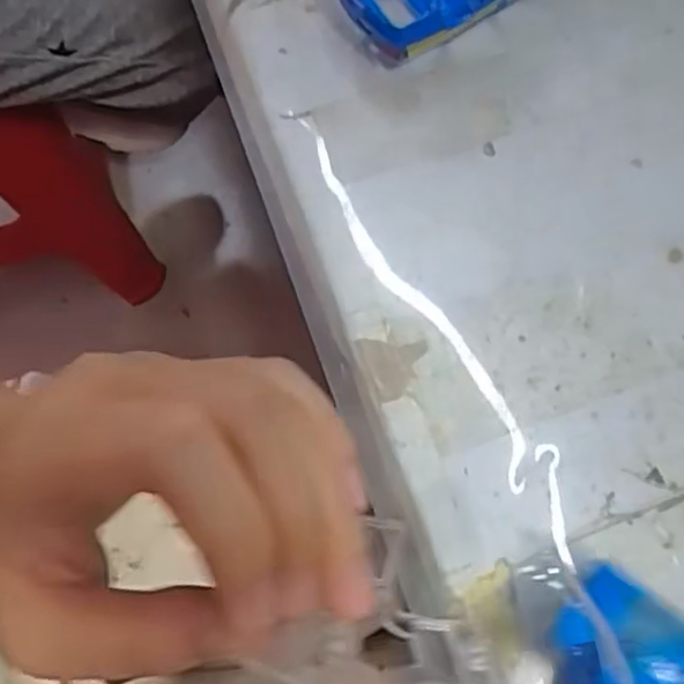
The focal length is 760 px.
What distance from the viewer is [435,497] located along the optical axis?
0.883ft

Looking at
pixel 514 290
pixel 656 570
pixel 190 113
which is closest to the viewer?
pixel 656 570

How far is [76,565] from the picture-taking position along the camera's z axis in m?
0.172

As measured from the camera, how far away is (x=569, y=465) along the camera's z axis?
0.267 metres

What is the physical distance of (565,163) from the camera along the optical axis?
303 mm

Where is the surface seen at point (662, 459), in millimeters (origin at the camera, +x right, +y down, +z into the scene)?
(110, 39, 268)

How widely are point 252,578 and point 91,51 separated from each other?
55.2cm

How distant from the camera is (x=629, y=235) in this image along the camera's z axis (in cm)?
29.6

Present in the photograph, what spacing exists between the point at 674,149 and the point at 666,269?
0.054 meters

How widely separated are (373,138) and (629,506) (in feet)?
0.552

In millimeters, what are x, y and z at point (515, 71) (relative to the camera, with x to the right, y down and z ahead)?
(75, -117, 316)

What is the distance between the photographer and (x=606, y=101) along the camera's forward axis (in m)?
0.309

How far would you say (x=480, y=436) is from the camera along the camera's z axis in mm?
272

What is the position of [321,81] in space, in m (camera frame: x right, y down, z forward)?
(-0.009, -0.113, 0.317)

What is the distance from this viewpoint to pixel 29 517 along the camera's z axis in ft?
0.510

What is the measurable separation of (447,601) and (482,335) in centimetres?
9.1

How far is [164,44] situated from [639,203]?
1.455 ft

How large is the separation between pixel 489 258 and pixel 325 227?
6.5cm

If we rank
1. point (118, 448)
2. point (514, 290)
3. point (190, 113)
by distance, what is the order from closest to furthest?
point (118, 448), point (514, 290), point (190, 113)

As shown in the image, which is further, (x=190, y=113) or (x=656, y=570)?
(x=190, y=113)

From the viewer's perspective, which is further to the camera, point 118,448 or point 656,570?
point 656,570

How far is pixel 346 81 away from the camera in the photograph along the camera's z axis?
31.8 centimetres

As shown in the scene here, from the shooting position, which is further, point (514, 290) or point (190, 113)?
point (190, 113)
